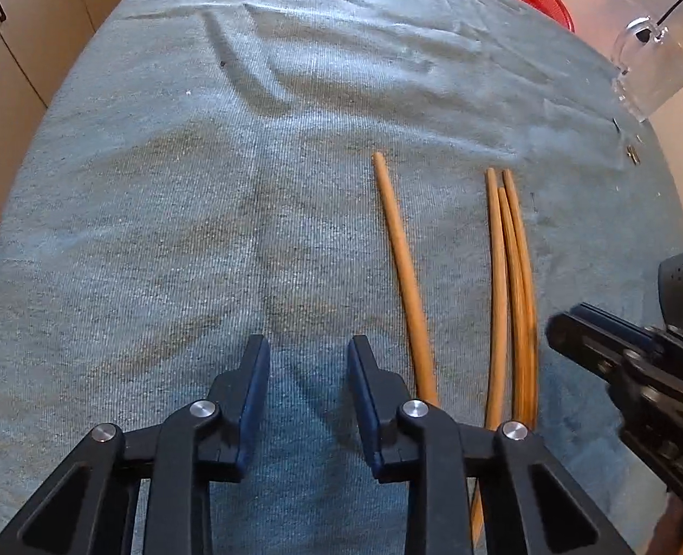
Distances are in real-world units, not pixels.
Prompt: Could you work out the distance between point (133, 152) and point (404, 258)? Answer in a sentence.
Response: I'd say 13.9 cm.

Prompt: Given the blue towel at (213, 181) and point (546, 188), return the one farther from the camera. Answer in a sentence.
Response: My answer is point (546, 188).

